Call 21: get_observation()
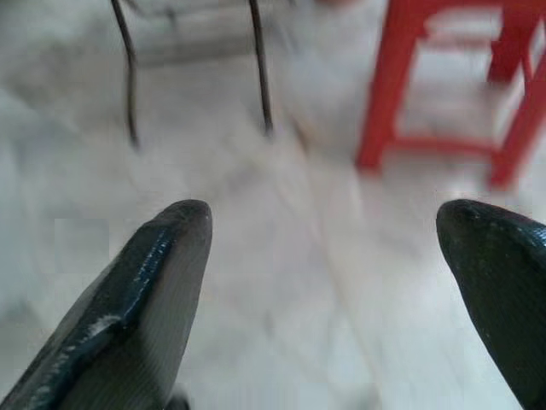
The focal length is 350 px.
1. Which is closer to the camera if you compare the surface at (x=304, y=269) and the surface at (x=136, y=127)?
The surface at (x=304, y=269)
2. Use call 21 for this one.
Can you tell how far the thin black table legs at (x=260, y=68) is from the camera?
36.8 inches
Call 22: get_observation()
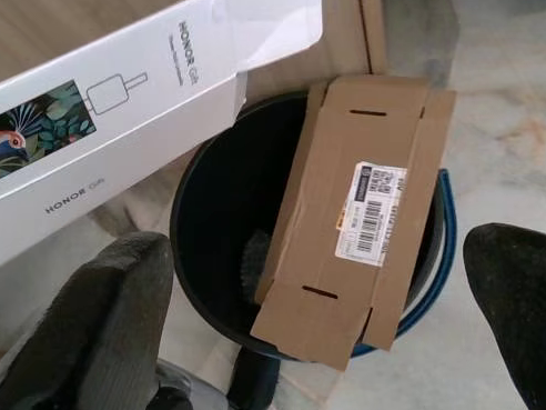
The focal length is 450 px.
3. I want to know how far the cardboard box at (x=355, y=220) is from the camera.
16.3 inches
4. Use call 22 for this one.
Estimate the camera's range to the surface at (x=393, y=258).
15.5 inches
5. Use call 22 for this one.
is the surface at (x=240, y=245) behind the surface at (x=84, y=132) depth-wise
Yep
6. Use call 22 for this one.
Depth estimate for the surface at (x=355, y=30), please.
17.7 inches
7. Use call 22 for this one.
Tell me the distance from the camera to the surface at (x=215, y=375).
27.8 inches
